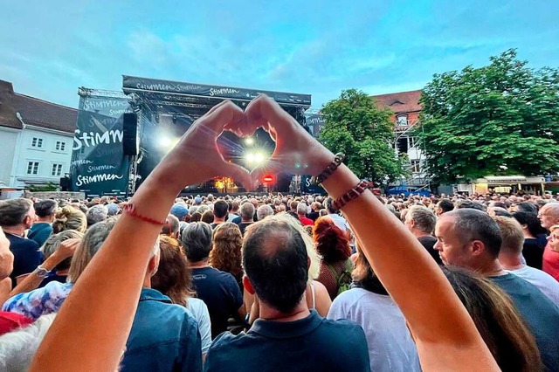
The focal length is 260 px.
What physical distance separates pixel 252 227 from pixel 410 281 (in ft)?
3.64

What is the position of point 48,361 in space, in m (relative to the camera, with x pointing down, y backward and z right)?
(0.32, -0.48, -0.42)

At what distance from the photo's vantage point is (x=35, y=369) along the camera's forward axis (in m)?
0.49

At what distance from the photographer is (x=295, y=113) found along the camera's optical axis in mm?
18828

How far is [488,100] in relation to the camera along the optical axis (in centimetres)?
2088

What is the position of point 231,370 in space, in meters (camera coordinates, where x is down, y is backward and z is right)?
(0.78, -1.11, -0.21)

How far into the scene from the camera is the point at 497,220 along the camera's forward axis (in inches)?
107

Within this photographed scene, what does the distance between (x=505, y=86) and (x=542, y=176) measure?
26.4 ft

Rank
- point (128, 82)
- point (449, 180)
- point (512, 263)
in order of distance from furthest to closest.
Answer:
1. point (449, 180)
2. point (128, 82)
3. point (512, 263)

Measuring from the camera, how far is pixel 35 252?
2.95m

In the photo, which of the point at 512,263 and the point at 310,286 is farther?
the point at 512,263

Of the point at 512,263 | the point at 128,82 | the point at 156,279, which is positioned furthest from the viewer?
the point at 128,82

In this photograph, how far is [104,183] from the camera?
16.4 m

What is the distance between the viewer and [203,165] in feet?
2.28

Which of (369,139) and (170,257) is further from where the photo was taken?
(369,139)

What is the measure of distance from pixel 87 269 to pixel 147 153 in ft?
62.6

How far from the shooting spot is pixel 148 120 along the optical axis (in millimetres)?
17062

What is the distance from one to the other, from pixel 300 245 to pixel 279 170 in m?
0.65

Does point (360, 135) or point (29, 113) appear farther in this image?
point (29, 113)

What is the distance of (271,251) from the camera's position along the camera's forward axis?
4.37 feet

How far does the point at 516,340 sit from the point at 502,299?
141 mm

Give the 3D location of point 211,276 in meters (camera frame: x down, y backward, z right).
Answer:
(0.94, -2.71, -0.70)

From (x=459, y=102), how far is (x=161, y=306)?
90.1 ft
